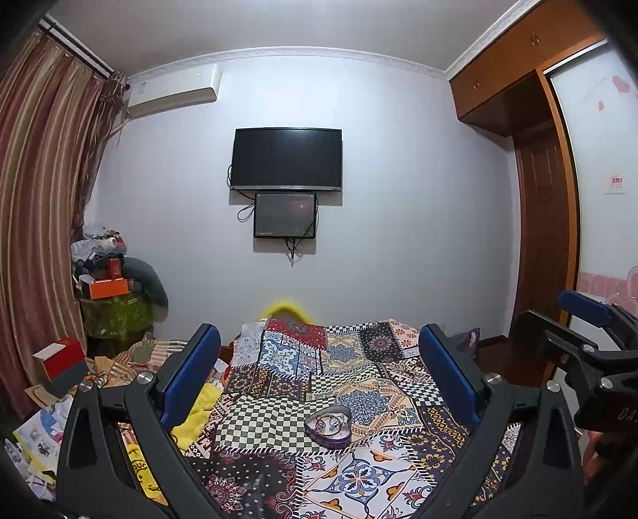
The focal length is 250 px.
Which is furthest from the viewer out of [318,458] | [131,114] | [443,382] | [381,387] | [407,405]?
[131,114]

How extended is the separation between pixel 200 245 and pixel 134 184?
32.00 inches

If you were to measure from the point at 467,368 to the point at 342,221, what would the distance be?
1591 mm

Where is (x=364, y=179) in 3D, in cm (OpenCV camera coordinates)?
(31.2, -53.7, 162.4)

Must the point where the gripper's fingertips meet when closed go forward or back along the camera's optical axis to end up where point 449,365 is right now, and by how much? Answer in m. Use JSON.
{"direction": "back", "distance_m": 0.054}

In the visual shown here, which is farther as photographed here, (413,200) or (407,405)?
(413,200)

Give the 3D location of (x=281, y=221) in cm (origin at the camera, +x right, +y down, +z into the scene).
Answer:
(-24.2, -22.6, 153.0)

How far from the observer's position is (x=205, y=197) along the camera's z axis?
5.043 feet

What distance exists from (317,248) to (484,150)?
1752 mm

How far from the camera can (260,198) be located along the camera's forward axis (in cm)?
150.7

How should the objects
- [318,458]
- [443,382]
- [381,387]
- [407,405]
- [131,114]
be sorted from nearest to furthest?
[443,382] < [318,458] < [407,405] < [381,387] < [131,114]

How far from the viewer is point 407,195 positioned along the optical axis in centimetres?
165.8

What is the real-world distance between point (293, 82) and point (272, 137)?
1.779ft

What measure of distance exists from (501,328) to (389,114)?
7.268ft

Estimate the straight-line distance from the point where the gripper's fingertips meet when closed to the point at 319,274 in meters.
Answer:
1.522

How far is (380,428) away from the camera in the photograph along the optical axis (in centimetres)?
38.3

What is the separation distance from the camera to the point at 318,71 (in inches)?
59.94

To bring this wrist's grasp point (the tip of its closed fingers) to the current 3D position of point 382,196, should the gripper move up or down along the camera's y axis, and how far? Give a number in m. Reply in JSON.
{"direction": "up", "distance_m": 0.460}

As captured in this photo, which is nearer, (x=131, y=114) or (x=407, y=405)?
(x=407, y=405)

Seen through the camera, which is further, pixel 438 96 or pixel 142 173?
pixel 438 96

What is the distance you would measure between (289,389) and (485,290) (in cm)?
194.2

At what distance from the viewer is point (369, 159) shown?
1.615m

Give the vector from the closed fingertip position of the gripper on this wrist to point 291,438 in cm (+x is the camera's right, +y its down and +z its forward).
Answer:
(-5.8, 33.6, 26.9)

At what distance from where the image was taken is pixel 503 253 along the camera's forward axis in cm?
177.8

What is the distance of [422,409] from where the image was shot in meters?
0.436

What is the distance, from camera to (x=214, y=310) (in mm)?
1602

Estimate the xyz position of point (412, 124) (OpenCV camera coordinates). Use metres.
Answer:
(0.723, -1.036, 1.620)
